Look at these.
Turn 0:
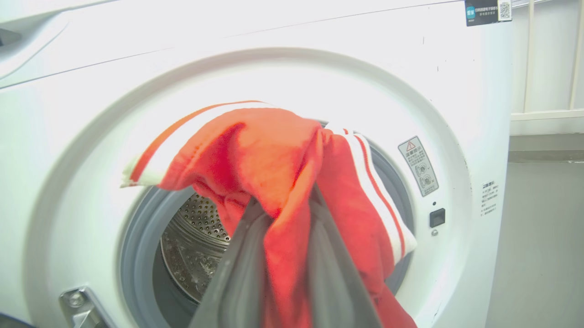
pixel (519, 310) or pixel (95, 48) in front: Pixel (95, 48).
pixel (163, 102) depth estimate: 18.4 cm.
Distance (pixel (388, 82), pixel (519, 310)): 78.1 cm.
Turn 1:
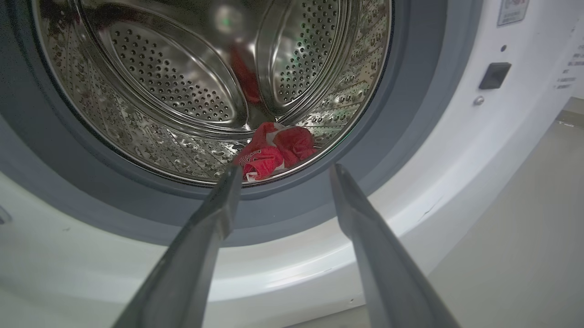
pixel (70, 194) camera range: 16.4 cm.
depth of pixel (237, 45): 47.6 cm.
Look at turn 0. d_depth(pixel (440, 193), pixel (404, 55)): 7.9 cm.
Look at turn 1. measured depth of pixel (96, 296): 21.8 cm.
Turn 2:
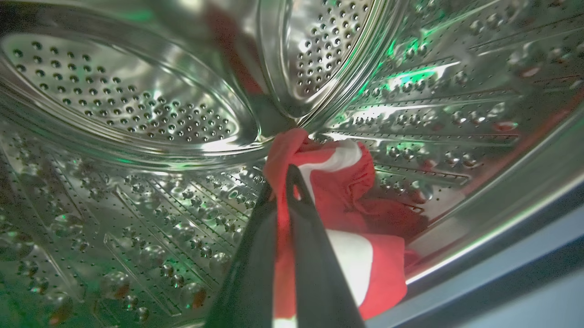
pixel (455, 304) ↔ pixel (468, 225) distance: 5.8 cm.
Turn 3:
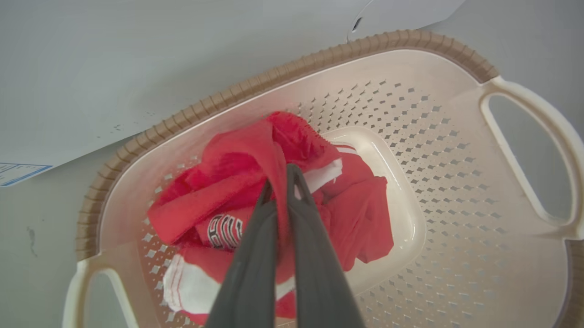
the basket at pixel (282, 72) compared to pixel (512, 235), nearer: The basket at pixel (282, 72).
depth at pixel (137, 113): 23.3 cm.
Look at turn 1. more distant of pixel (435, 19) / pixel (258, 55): Pixel (258, 55).
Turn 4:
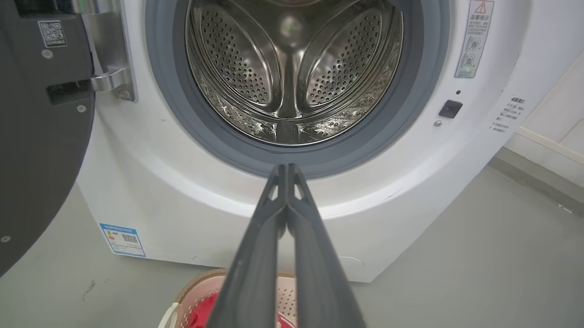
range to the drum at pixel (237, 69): 64.9 cm.
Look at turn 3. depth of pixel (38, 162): 25.6 cm.
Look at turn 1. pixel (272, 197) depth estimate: 28.0 cm.
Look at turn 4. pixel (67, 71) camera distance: 20.2 cm.
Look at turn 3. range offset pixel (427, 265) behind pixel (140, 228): 9.6 cm.
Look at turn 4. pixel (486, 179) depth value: 112.0 cm.
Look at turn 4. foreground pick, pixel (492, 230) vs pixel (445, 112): Pixel (445, 112).
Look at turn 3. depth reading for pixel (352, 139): 28.8 cm.
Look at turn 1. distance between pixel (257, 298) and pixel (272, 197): 14.2 cm.
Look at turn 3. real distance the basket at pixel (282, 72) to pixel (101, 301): 35.8 cm.
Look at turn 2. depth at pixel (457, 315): 14.2 cm.
